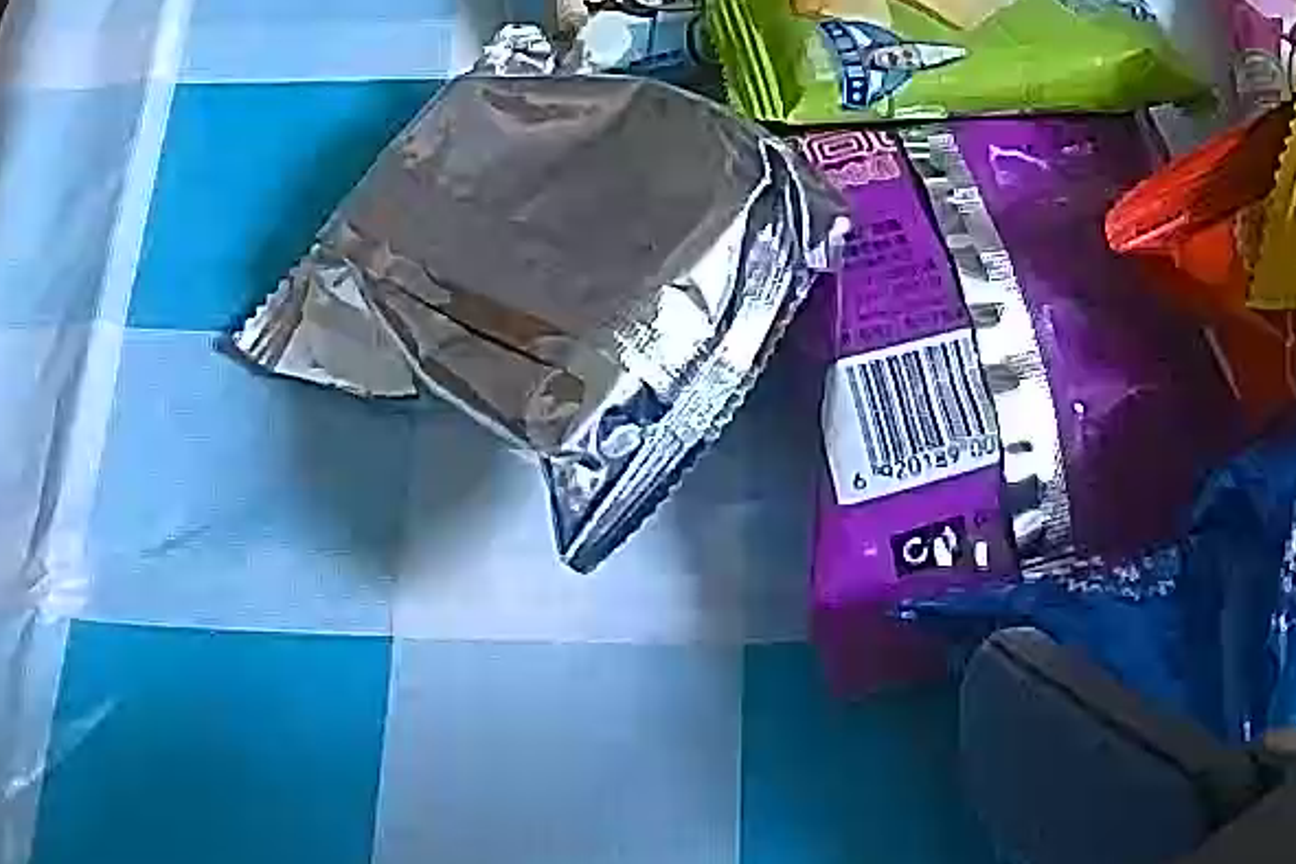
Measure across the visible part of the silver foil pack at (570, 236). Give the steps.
Actual size: about 6.1 cm
Edges: (459, 411), (667, 84)
Size in the image = sqrt((667 - 459)^2 + (411 - 84)^2) = 388 px
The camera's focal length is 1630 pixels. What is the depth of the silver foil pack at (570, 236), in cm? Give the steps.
Distance from the camera = focal length * actual size / size in the image = 1630 * 6.1 / 388 = 25.6 cm
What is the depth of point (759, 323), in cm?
23.3
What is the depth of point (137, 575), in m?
0.267
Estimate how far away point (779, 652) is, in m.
0.247
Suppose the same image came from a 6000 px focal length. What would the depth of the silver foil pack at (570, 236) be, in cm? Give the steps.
Distance from the camera = focal length * actual size / size in the image = 6000 * 6.1 / 388 = 94.3 cm
